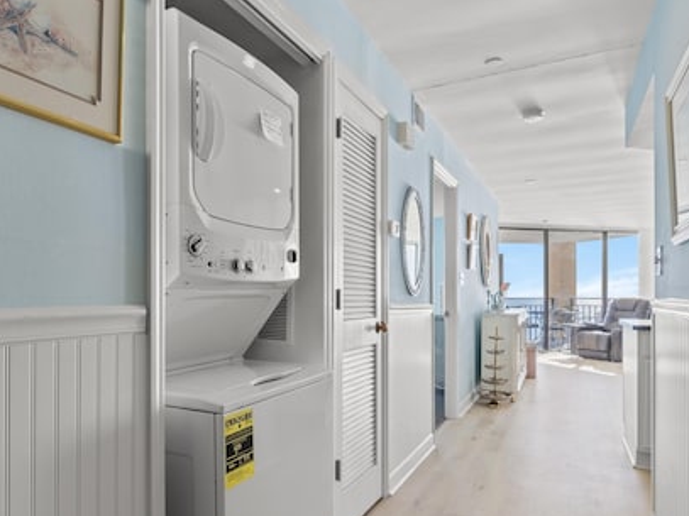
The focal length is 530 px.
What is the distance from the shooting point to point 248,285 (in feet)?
5.68

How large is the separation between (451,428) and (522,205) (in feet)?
15.5

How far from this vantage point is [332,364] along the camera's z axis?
210cm

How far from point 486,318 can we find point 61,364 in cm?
500

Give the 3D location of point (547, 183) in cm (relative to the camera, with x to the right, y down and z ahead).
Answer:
(231, -86, 667)

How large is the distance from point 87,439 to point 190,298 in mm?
521

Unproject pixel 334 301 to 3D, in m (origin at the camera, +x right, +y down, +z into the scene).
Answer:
(-0.05, 0.18, 2.17)

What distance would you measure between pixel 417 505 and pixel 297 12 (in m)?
2.38

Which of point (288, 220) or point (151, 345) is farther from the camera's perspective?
point (288, 220)

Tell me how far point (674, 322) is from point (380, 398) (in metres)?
1.34

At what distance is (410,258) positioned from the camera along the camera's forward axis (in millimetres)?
3430

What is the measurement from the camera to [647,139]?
12.6ft

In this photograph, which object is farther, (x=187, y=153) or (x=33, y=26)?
(x=187, y=153)

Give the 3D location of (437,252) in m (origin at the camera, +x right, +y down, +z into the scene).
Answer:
(0.83, -0.04, 5.11)

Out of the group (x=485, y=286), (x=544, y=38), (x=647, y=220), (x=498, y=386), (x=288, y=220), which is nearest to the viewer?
(x=288, y=220)

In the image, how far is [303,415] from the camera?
67.8 inches

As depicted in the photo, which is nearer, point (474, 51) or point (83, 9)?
point (83, 9)

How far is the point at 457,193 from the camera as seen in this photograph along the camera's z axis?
16.6 feet

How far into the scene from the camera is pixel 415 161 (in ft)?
12.0

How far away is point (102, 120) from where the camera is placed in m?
1.11

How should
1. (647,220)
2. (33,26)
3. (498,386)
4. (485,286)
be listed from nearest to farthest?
1. (33,26)
2. (498,386)
3. (485,286)
4. (647,220)

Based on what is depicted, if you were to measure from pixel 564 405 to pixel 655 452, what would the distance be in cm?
296

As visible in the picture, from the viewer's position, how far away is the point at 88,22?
1086mm
